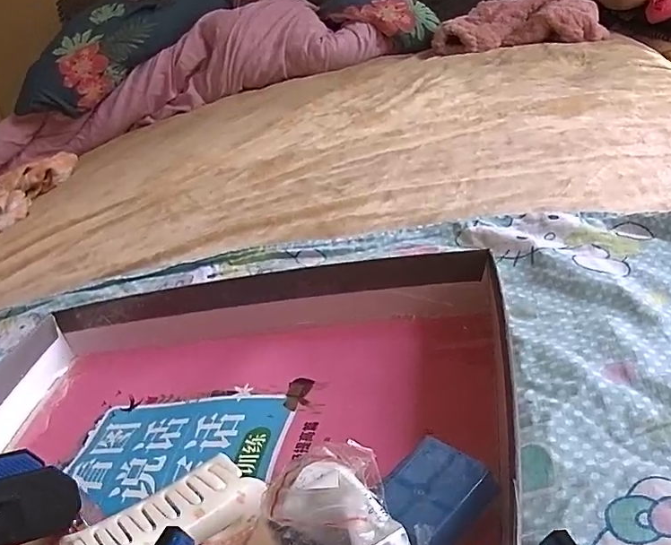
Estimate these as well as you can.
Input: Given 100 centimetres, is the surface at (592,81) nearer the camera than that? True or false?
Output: true
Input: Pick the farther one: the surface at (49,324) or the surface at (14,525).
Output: the surface at (49,324)
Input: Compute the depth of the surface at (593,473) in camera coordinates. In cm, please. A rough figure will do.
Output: 18 centimetres
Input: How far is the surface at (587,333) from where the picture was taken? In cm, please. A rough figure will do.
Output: 25 centimetres
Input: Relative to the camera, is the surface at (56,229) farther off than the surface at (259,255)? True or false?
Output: true
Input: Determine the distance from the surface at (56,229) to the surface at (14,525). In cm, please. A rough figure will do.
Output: 69 centimetres
